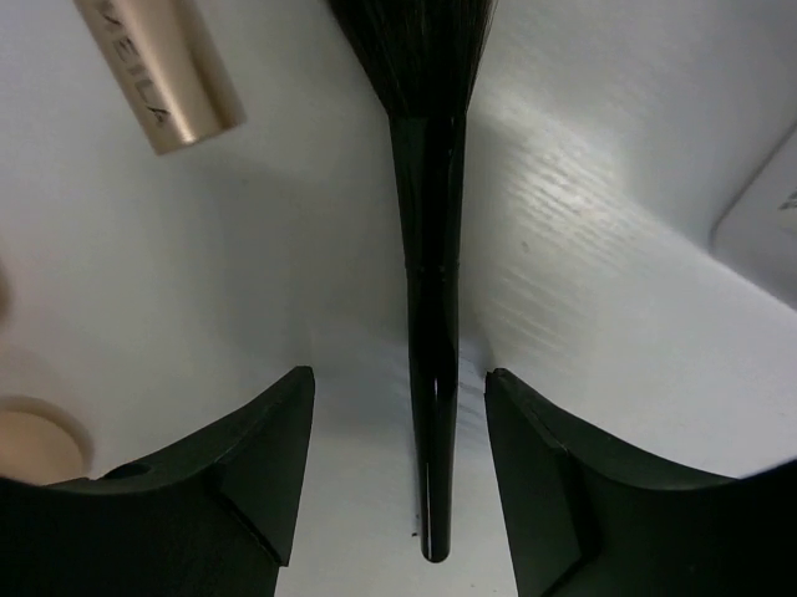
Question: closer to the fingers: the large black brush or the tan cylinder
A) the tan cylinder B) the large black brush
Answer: B)

